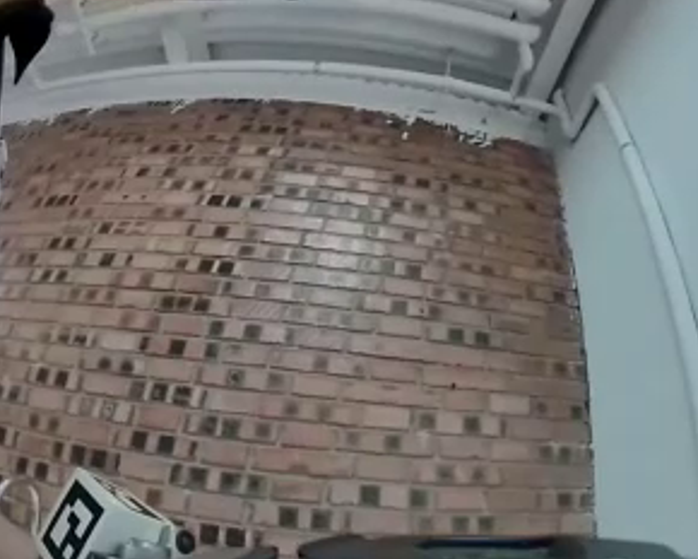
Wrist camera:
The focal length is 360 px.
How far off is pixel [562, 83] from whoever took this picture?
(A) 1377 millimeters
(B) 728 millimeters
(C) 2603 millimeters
(A) 1377 millimeters
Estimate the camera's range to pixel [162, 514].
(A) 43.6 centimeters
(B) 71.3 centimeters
(B) 71.3 centimeters
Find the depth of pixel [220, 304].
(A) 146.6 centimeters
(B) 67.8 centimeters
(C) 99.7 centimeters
(C) 99.7 centimeters
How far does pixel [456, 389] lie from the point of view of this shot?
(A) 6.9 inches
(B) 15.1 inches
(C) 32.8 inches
(C) 32.8 inches
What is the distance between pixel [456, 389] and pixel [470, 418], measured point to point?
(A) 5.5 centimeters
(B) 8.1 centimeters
(B) 8.1 centimeters
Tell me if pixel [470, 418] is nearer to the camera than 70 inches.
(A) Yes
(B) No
(A) Yes
